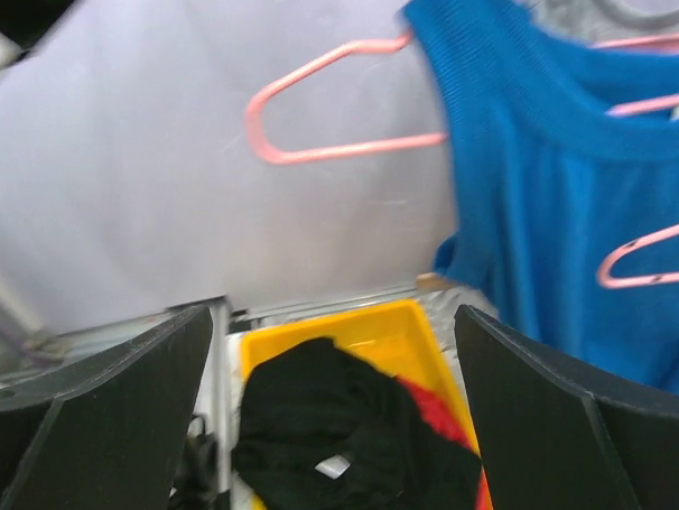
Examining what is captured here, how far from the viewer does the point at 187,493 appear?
0.413m

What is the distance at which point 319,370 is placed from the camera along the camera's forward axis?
0.462 metres

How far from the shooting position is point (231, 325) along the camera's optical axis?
2.264 ft

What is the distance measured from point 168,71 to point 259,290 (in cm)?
35.8

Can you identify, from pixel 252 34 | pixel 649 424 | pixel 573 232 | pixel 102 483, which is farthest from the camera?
pixel 252 34

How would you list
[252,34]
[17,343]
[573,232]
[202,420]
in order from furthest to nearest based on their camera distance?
[17,343], [202,420], [252,34], [573,232]

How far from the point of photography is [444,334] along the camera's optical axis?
25.13 inches

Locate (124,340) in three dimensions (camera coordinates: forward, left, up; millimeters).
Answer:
(671, 331, -131)

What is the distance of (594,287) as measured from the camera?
283mm

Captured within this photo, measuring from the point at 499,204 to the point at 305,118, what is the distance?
326mm

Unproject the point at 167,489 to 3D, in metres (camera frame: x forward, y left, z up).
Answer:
(0.111, 0.044, -0.060)

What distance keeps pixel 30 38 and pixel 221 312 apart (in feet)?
1.918

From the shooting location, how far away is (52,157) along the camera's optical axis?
50.4 cm

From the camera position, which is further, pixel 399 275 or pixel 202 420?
pixel 399 275

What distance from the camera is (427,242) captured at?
27.69 inches

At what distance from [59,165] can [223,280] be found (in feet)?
0.884

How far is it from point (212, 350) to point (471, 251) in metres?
0.475

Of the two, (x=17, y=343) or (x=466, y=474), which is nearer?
(x=466, y=474)

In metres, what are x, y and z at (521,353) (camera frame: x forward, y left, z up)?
(0.098, -0.041, -0.022)

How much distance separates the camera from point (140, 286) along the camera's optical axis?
0.657 meters

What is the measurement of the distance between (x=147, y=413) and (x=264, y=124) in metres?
0.470

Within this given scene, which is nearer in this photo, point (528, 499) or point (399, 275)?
point (528, 499)

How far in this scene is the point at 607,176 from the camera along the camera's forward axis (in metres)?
0.244
